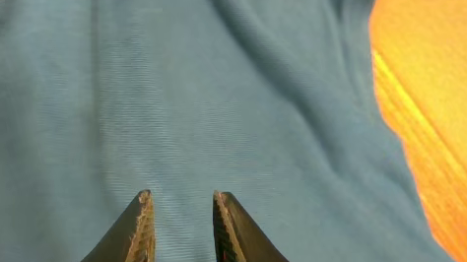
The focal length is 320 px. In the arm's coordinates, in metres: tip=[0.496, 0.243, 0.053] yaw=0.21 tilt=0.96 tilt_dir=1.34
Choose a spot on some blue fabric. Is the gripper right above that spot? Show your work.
Blue fabric: pixel (125, 54)
Going straight down, the gripper lands at: (123, 211)
Offset right in the picture: about -0.007 m
Offset up in the picture: about 0.075 m
Picture right, in the arm's axes = (cos(yaw), sin(yaw)) = (cos(0.21), sin(0.21)) = (0.978, 0.208)
Picture up, in the arm's axes = (-sin(yaw), cos(yaw)) = (-0.208, 0.978)
Move = offset right * picture right + offset up * picture up = -0.007 * (0.978, 0.208) + 0.075 * (-0.208, 0.978) = (-0.022, 0.072) m
Goal = tip + move = (0.496, 0.243) + (-0.022, 0.072) = (0.474, 0.315) m
Length of the move = sqrt((-0.022)^2 + 0.072^2) = 0.075 m
Lined up (within 0.02 m)? 0.075 >= 0.02, so no
